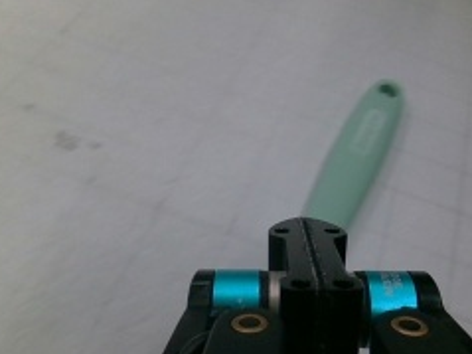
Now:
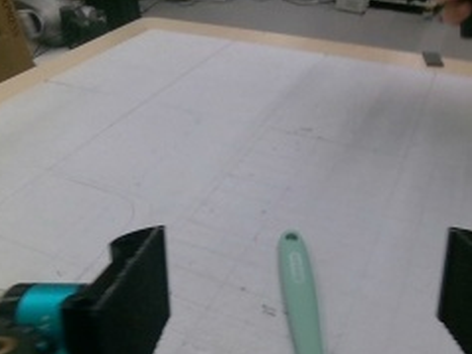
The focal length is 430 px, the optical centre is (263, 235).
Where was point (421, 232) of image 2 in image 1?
[324, 35]
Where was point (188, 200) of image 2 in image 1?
out of view
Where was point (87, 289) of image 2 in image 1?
on the gripper
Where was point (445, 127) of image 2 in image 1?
out of view
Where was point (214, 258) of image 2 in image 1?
out of view
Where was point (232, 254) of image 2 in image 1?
[20, 52]
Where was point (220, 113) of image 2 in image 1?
out of view
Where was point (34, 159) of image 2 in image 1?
out of view
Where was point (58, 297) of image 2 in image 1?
on the gripper
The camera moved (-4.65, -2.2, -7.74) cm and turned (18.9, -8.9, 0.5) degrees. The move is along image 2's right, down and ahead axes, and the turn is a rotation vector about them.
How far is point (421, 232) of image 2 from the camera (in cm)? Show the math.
Same point in image 1: (324, 35)
Lens distortion: small
Corrected for the turn = (324, 35) rotated by (-18.9, 8.9, -0.5) degrees = (385, 185)
Disparity in y = 185 - 232 = -47 px
Pixels from centre = 185 - 235 = -50 px
Depth = (focal length · move down - pixels from centre · move ahead) / disparity = (430 · (-2.2) - (-50) · (-7.74)) / (-47) = (-946 - 387) / (-47) = -1333 / (-47) = 28.4 cm
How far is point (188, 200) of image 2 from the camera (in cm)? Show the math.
Same point in image 1: out of view, so can't triangulate
Estimated depth ≈ 30.8 cm
